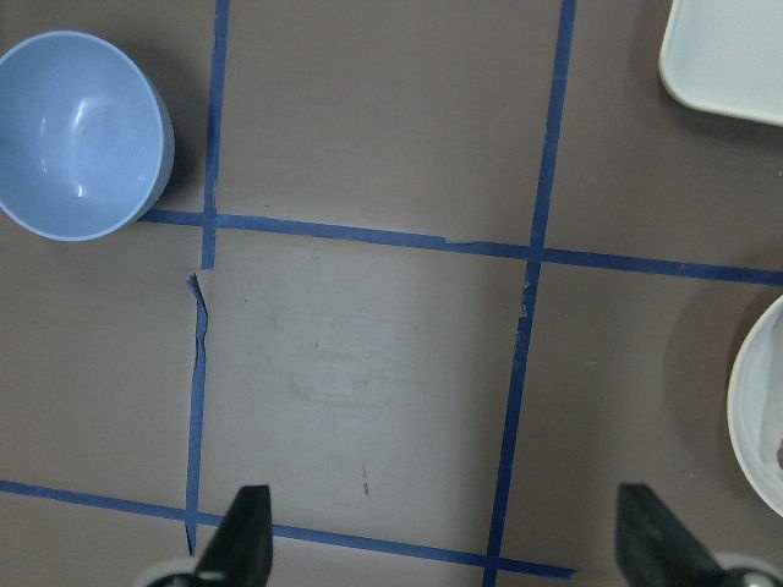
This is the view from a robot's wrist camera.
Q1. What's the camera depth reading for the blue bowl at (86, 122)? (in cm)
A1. approx. 41.6 cm

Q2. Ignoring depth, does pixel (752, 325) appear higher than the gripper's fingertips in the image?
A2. yes

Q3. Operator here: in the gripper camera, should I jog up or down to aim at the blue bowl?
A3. up

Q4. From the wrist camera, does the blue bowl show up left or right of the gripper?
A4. left

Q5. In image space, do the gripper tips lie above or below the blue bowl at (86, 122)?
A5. below

